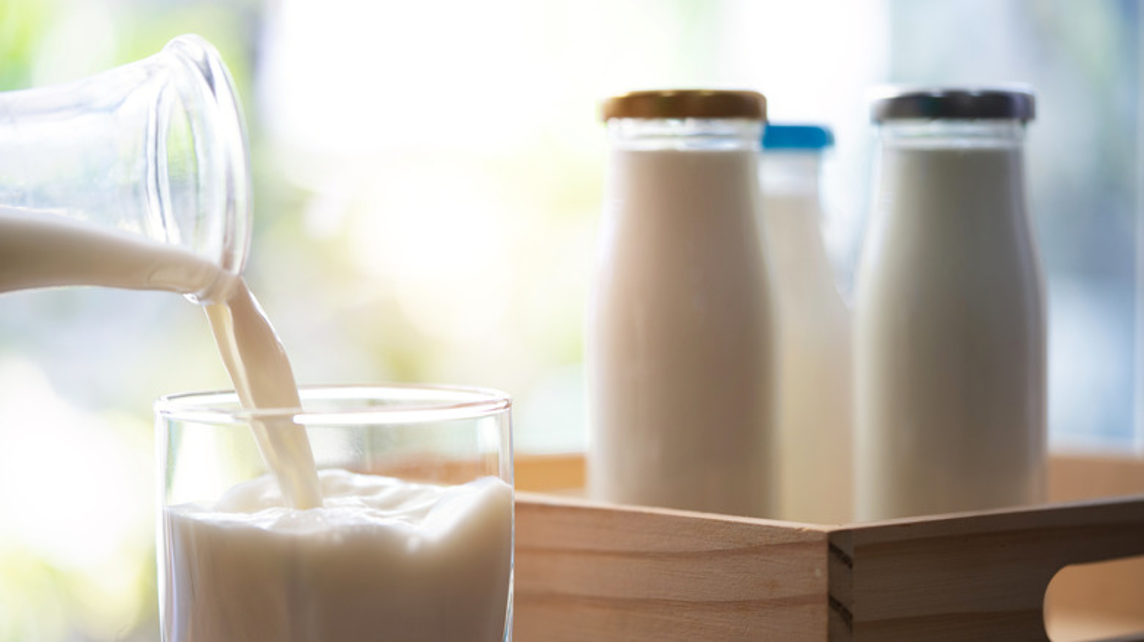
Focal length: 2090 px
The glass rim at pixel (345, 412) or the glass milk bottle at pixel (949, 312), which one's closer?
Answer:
the glass rim
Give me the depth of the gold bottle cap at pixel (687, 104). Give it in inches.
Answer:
about 23.5 inches
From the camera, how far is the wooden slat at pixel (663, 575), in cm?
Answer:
about 55.9 centimetres
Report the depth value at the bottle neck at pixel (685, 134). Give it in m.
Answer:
about 0.608 metres
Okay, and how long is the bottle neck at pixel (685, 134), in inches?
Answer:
about 1.7 inches
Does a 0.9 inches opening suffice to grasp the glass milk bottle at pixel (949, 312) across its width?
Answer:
no
